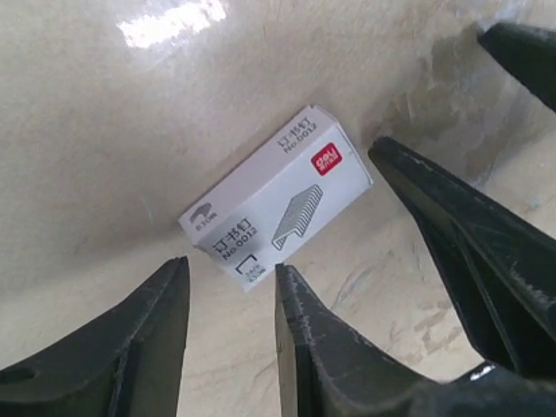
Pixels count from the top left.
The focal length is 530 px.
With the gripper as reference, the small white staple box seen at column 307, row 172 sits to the right.
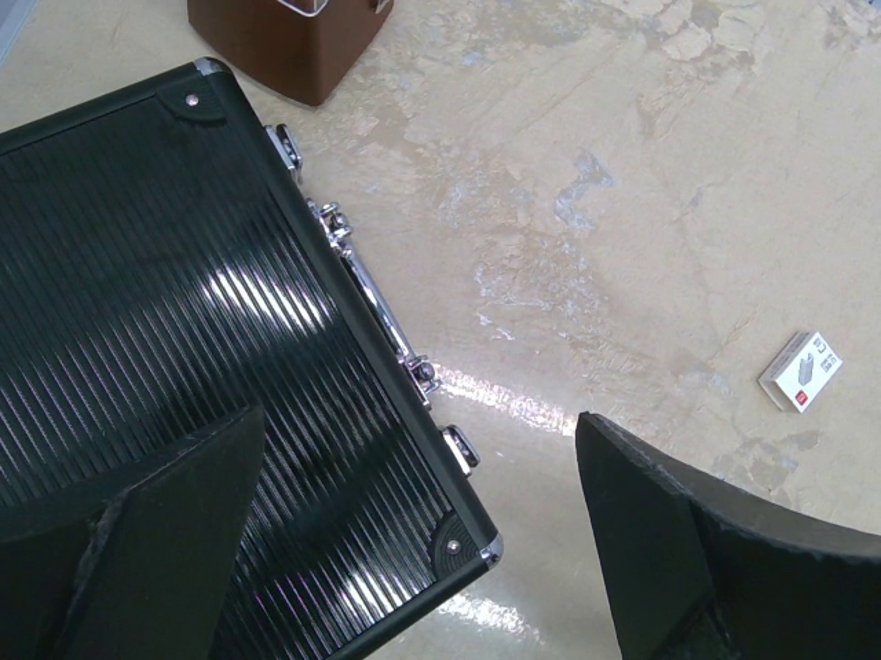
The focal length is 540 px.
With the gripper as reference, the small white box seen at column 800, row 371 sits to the right.
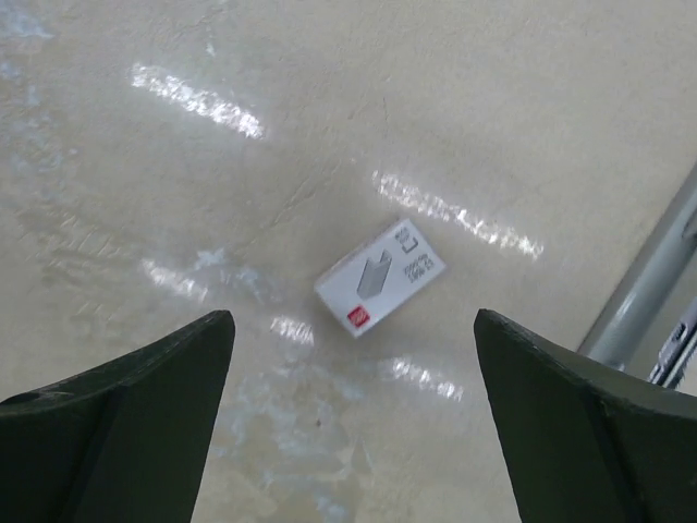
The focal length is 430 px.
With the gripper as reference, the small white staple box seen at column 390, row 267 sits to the right.
